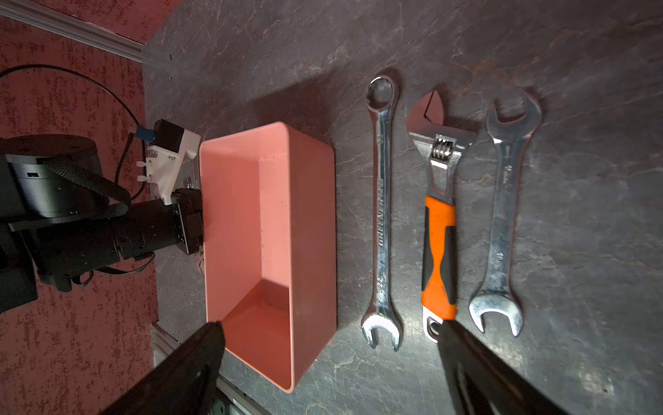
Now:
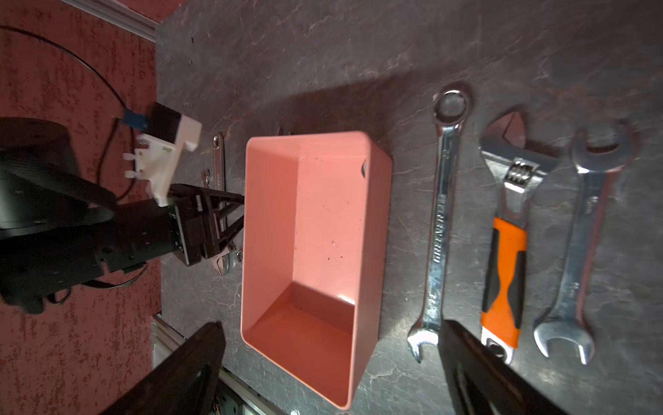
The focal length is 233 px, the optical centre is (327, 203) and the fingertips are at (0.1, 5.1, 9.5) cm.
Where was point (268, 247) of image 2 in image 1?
[232, 246]
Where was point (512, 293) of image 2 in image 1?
[445, 269]
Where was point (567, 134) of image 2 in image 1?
[483, 107]
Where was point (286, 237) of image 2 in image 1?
[251, 236]
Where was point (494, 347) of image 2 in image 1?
[435, 325]
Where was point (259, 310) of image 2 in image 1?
[227, 308]
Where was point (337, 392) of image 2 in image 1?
[286, 378]
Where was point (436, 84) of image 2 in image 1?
[369, 72]
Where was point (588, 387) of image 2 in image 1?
[523, 360]
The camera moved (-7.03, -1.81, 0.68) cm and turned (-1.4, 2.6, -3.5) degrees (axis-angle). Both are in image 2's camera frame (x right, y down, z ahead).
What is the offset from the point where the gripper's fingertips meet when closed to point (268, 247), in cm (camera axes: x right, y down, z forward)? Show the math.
Same point in image 1: (232, 246)
Lens distortion: small
With the camera's turn undone = (232, 246) rotated by (1.4, -2.6, 3.5) degrees = (218, 235)
Shift in x = 218 - 268 = -50 px
Pixels from centre = 218 - 327 = -109 px
Depth = (focal length * move right - pixels from centre * move ahead) / shift = (233 * (-7.03) - (-109) * 0.68) / (-50) = (-1637.99 - (-74.12)) / (-50) = -1563.87 / (-50) = 31.3 cm
Right of the camera ~ -7.9 cm
Down from the camera ~ 5.5 cm
From the fingertips = (right, down, depth) - fingertips = (-7.9, 5.5, 31.3) - (0.1, 5.1, 9.5) = (-8.0, 0.4, 21.8) cm
Would the fingertips close on that exact spot? no
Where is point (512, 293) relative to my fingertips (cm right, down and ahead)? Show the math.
Same point in image 1: (445, 269)
Lens distortion: small
With the camera's turn undone = (445, 269) rotated by (1.4, -2.6, 3.5) degrees = (427, 268)
Shift in x = 427 - 512 = -85 px
Pixels from centre = 427 - 327 = 100 px
Depth = (focal length * move right - pixels from centre * move ahead) / shift = (233 * (-7.03) - 100 * 0.68) / (-85) = (-1637.99 - 68) / (-85) = -1705.99 / (-85) = 20.1 cm
Right of the camera ~ 16.1 cm
Down from the camera ~ 7.3 cm
From the fingertips = (right, down, depth) - fingertips = (16.1, 7.3, 20.1) - (0.1, 5.1, 9.5) = (16.0, 2.2, 10.6) cm
Would the fingertips close on that exact spot? no
